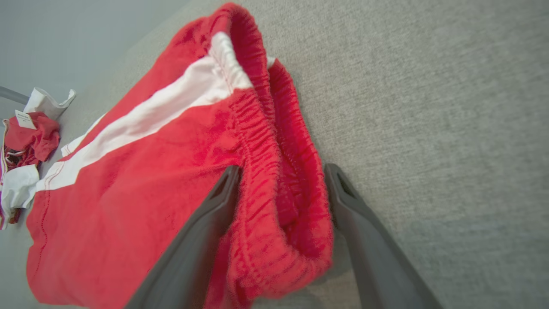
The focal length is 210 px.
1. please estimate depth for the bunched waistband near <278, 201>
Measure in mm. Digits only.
88
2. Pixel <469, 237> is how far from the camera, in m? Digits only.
0.068
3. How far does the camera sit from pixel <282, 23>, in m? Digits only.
0.139
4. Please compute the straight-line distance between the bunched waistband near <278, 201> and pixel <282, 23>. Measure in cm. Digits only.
11.8
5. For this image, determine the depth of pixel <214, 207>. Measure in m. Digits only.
0.078
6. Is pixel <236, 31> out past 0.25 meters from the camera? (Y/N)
N
